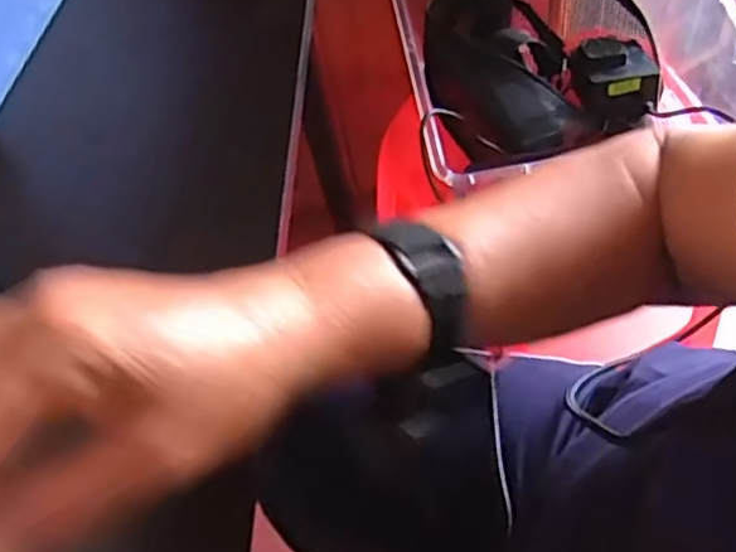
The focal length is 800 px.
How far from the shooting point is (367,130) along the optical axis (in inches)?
43.24

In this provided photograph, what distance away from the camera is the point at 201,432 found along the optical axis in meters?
0.278

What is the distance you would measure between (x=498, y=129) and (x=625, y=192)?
0.421 metres

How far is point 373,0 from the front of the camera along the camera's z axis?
949 mm

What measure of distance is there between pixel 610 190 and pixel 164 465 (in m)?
0.217

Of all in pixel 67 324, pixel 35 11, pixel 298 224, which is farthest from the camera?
pixel 298 224

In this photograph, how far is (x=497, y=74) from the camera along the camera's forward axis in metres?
0.743

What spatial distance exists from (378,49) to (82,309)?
0.802m

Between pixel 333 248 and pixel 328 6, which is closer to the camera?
pixel 333 248

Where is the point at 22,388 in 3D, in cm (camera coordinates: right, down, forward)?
(-9.8, 3.2, 25.6)

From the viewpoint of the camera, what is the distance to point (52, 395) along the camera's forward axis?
257 mm

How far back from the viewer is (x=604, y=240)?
348 millimetres

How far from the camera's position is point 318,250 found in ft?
1.094

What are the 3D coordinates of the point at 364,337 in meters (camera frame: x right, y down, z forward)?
(0.001, 0.022, 0.306)

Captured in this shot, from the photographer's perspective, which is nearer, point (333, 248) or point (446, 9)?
point (333, 248)

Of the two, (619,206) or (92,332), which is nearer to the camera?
(92,332)

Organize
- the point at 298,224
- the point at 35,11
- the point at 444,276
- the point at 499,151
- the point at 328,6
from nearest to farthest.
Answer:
1. the point at 444,276
2. the point at 35,11
3. the point at 499,151
4. the point at 328,6
5. the point at 298,224

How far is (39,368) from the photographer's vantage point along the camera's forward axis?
10.12 inches

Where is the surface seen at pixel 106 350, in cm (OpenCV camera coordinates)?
(-7.7, 2.2, 26.2)

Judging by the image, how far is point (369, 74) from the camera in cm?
104.1

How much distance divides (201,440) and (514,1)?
26.44 inches

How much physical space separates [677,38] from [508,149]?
1.553ft
